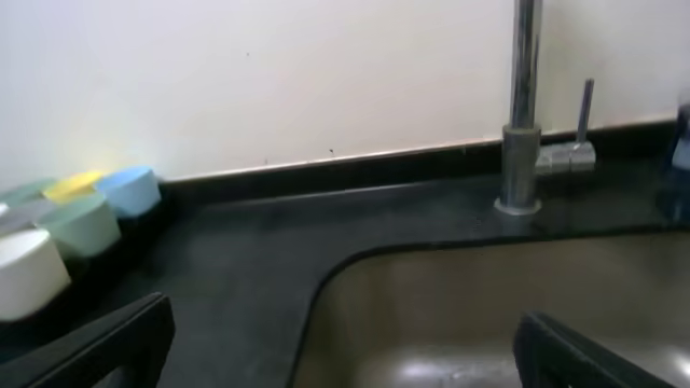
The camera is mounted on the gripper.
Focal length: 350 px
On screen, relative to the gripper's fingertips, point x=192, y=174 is higher.
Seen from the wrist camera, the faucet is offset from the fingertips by 18.6 cm right.
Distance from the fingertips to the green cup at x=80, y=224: 42.5 cm.
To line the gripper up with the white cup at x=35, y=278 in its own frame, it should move 30.5 cm left and 15.6 cm down.
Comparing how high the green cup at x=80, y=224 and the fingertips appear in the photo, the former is higher.
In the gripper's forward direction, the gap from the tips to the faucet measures 26.7 cm.
